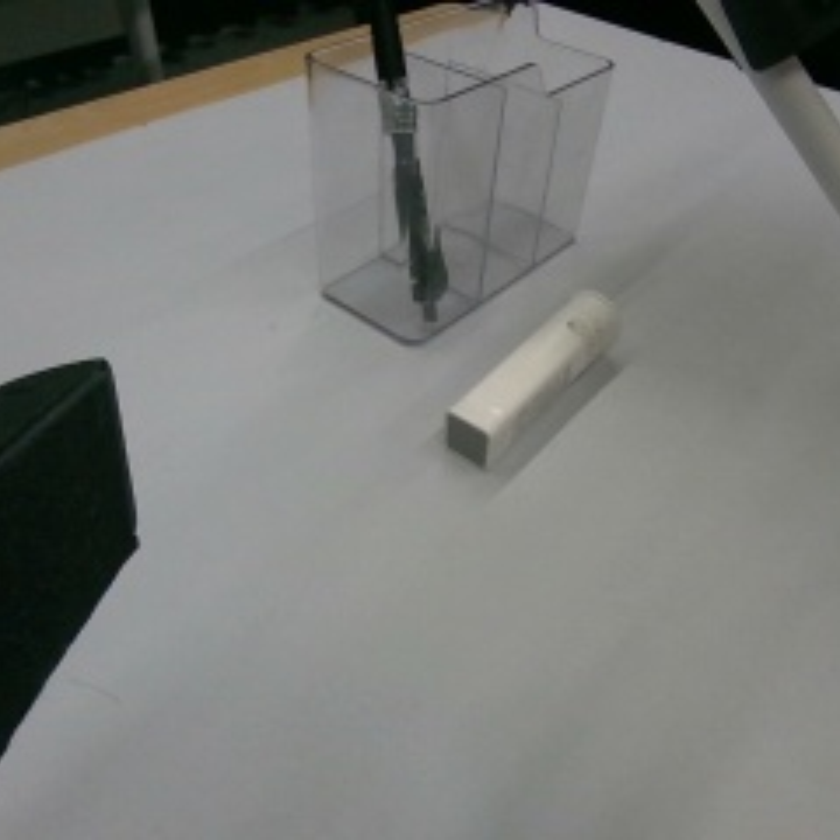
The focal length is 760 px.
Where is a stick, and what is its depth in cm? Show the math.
Pixel: (533, 379)
Endpoints: (511, 354), (556, 398)
Span in the image = sqrt((556 - 511)^2 + (398 - 354)^2) = 63 px
Actual span ≈ 2.3 cm
Depth = focal length * actual span / span in the image = 760 * 2.3 / 63 = 27.7 cm
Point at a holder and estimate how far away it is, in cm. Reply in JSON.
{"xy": [460, 166], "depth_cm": 27.2}
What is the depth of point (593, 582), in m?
0.235
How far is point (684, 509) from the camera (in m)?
0.258
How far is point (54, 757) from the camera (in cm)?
18.7
